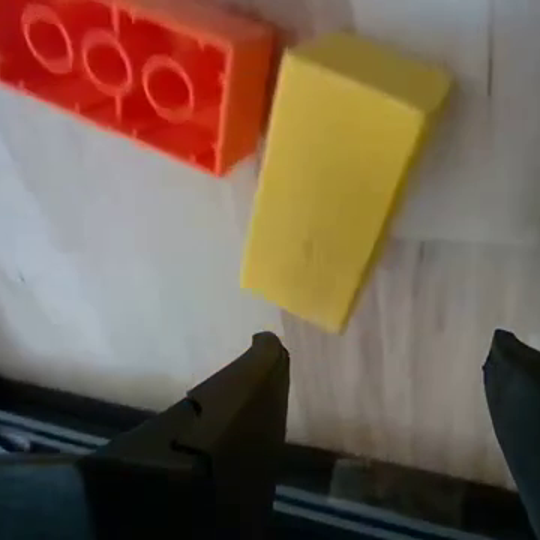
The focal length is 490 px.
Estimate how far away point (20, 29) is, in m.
0.113
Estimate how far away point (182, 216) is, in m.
0.156
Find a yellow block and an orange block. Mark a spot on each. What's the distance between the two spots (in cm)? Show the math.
Yellow block: at (336, 179), depth ≈ 10.0 cm
Orange block: at (126, 75), depth ≈ 11.2 cm
Gap in the image plane ≈ 5.5 cm
Depth gap = 11.2 - 10.0 = 1.2 cm
Distance = √(gap in the image plane² + depth gap²) = √(5.5² + 1.2²) = 5.6 cm
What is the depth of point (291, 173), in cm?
10.3
